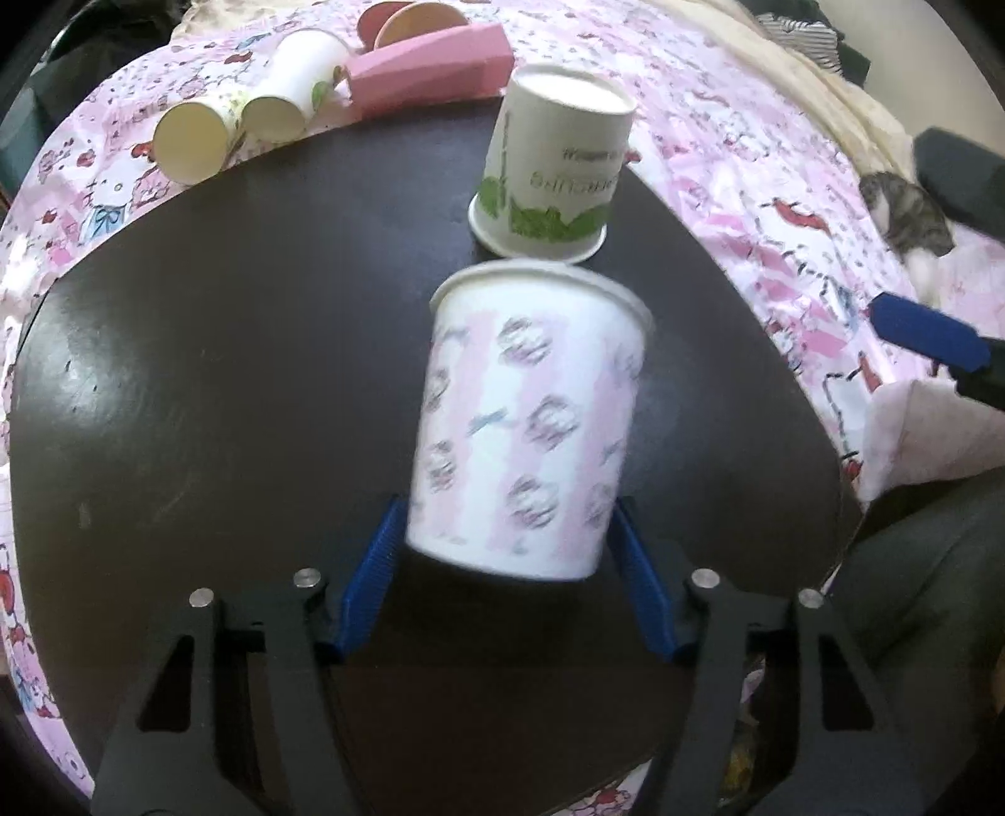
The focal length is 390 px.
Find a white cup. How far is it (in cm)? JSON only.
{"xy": [539, 346], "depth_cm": 8.2}
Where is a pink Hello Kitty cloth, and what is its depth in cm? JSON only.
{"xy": [765, 191], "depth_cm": 23.2}
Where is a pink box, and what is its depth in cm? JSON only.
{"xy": [406, 80], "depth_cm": 19.8}
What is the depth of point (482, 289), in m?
0.09
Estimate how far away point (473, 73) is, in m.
0.21
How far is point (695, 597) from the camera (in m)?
0.07
